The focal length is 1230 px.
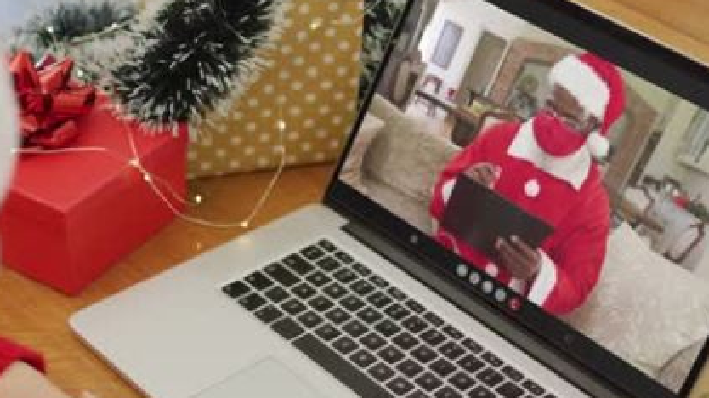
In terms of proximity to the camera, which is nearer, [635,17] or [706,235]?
[706,235]

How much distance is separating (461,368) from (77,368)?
27 centimetres

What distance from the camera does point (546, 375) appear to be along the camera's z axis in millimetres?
867

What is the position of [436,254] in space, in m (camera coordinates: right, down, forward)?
(0.06, 0.04, 0.94)

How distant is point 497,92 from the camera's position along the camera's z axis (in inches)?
36.0

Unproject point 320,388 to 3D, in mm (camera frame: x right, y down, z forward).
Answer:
(-23, 129, 842)

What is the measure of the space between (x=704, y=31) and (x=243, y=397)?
2.30 ft

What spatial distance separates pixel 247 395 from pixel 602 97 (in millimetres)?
319

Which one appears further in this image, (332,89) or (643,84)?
(332,89)

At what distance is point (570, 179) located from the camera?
0.88 m

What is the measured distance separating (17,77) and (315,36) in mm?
241

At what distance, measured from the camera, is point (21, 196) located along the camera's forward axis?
2.89 ft

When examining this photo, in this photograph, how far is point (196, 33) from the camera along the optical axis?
3.11ft

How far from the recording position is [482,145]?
3.02 feet

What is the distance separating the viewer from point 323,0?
99 centimetres

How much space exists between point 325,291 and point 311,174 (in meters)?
0.17

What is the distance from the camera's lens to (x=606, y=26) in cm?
87

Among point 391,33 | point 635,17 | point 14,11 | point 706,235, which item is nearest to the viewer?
point 706,235

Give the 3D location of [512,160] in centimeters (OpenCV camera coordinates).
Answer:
(11, -3, 90)

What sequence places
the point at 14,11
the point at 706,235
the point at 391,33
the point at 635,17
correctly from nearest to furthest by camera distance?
the point at 706,235, the point at 391,33, the point at 635,17, the point at 14,11

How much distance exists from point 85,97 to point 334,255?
0.23 metres

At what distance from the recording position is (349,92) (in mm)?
1050

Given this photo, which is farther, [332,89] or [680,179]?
[332,89]
